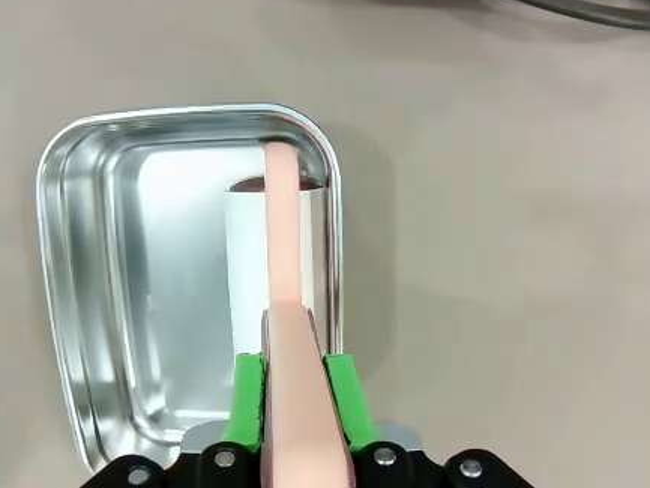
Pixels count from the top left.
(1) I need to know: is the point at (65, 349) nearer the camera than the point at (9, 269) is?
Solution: yep
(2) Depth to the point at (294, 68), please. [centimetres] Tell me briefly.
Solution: About 25.0 centimetres from the camera.
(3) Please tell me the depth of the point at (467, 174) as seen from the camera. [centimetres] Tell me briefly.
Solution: That's 25.7 centimetres.
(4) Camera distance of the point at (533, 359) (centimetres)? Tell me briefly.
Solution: I'd estimate 27.3 centimetres.
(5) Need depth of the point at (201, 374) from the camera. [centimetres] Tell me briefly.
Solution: Approximately 28.0 centimetres.
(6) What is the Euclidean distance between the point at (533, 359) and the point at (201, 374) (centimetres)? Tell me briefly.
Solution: Best guess: 17.8 centimetres.
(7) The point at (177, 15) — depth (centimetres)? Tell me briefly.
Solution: 24.7 centimetres, roughly.
